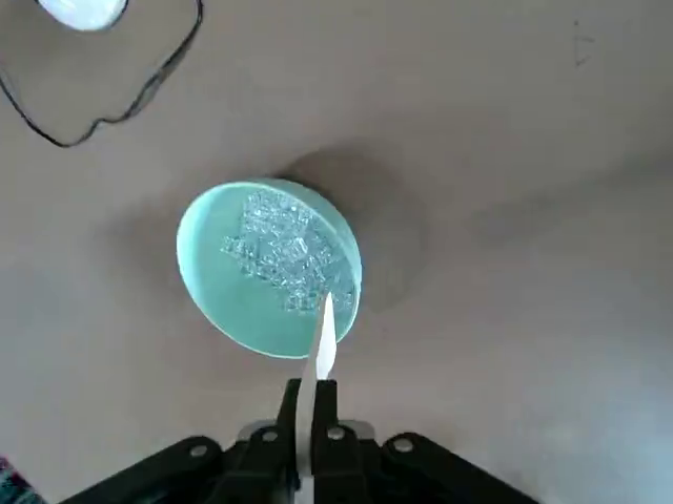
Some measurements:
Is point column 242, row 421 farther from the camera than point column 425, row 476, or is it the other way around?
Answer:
point column 242, row 421
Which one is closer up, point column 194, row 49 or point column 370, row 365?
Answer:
point column 194, row 49
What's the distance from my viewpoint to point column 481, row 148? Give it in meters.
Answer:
0.377 m
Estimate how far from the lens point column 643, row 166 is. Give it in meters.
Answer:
0.343 m
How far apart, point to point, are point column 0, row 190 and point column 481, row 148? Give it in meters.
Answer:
0.689 m
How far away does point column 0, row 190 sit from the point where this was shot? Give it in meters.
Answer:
0.615 m
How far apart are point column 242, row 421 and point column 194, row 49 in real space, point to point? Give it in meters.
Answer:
0.563 m
